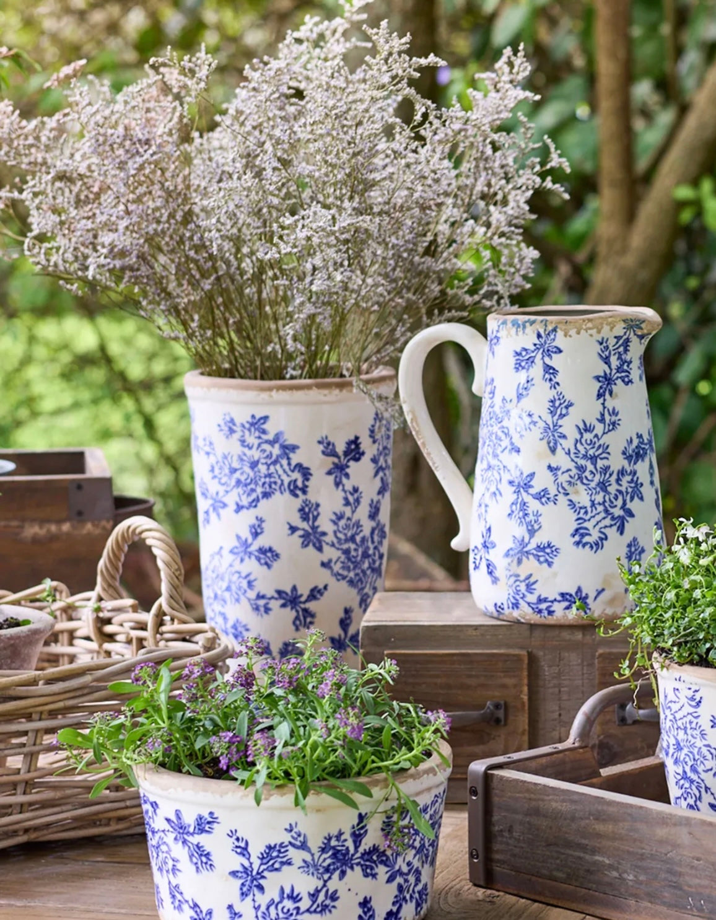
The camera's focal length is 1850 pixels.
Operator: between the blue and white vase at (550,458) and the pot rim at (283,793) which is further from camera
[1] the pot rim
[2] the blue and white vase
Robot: [2] the blue and white vase
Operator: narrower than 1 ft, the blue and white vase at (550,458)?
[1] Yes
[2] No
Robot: [1] Yes
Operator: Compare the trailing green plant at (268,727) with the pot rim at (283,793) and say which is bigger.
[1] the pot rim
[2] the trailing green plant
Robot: [2] the trailing green plant
